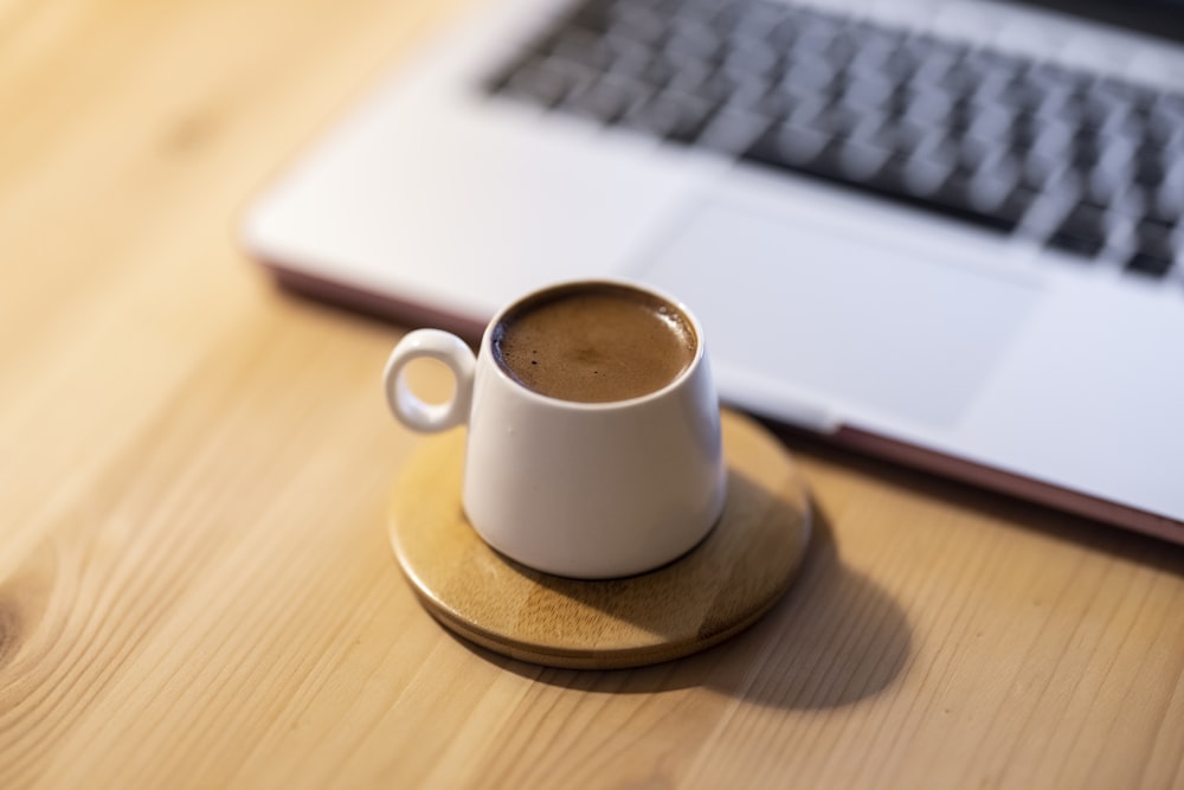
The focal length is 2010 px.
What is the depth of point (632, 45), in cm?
66.7
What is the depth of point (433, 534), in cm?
51.5
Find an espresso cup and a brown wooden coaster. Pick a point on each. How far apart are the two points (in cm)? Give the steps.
Espresso cup: pixel (580, 428), depth ≈ 46.9 cm
Brown wooden coaster: pixel (610, 603), depth ≈ 49.4 cm
Difference in the image plane ≈ 4.4 cm
Depth difference = 49.4 - 46.9 = 2.5 cm
Total distance = √(difference in the image plane² + depth difference²) = √(4.4² + 2.5²) = 5.1 cm
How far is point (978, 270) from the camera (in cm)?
57.8
